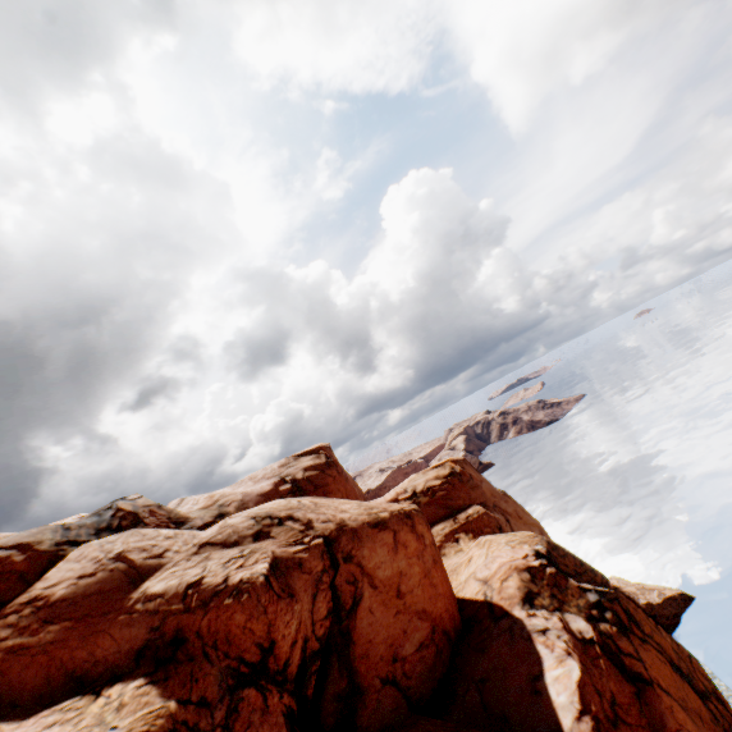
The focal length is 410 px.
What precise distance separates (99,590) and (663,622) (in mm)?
42758

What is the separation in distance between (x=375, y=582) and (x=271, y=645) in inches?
272

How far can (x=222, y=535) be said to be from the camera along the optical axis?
22027 mm

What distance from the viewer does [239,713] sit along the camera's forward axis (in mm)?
15565

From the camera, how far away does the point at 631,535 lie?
169ft

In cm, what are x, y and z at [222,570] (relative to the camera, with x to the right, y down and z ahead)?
(-676, 966, 1912)

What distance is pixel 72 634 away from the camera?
660 inches

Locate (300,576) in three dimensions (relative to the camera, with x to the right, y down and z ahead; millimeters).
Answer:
(-3185, 10196, 19611)

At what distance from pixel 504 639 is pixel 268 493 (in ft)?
55.7

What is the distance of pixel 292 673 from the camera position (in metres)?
17.3

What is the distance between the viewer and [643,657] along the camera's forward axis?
67.9 feet

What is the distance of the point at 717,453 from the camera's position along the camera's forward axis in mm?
59756

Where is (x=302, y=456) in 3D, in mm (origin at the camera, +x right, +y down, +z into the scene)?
(-5408, 7833, 34596)

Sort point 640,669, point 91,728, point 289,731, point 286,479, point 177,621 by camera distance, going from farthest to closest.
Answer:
1. point 286,479
2. point 640,669
3. point 177,621
4. point 289,731
5. point 91,728

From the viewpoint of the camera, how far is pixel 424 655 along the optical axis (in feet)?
72.0

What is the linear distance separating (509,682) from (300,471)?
1859 centimetres

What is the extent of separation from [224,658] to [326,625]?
475 centimetres

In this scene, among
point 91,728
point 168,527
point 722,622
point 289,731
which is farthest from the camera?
point 722,622

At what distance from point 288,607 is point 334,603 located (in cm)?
339

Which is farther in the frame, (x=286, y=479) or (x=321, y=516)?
(x=286, y=479)

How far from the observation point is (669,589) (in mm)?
39770

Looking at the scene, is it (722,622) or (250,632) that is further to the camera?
(722,622)

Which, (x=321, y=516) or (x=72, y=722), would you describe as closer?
(x=72, y=722)
